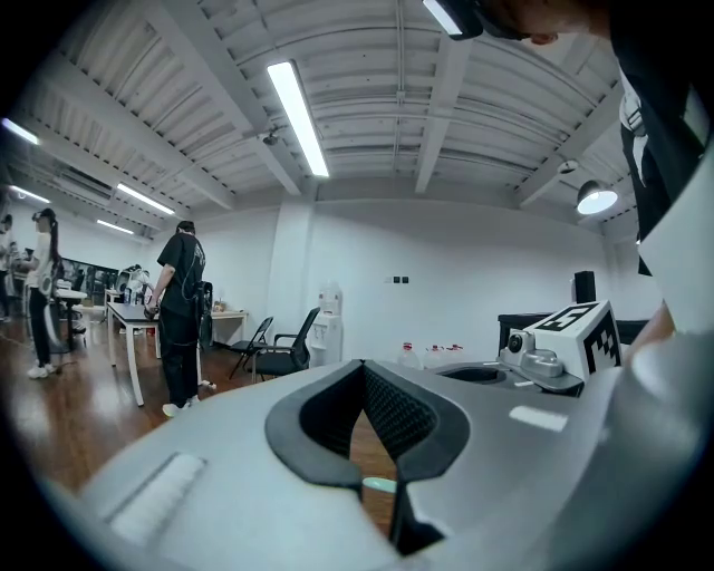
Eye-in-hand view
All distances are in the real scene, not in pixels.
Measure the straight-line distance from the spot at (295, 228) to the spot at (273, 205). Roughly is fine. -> They're about 0.7 m apart.
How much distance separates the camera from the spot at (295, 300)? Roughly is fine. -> Estimated at 2.1 m.
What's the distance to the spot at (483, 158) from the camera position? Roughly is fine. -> About 1.5 m.
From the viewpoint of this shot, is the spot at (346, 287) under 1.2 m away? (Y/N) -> N
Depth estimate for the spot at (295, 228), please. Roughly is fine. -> About 2.2 m from the camera.
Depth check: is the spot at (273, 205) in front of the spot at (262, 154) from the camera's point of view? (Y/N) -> N
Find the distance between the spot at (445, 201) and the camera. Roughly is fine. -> 2.1 m or so.
